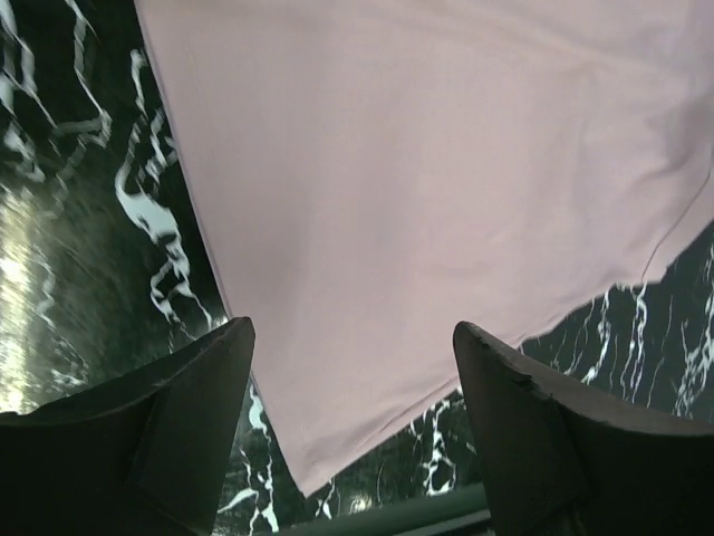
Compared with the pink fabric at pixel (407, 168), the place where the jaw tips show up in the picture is lower.
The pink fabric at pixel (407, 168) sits 13.5 cm from the gripper's fingertips.
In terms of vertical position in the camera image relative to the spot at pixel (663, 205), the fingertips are further down.
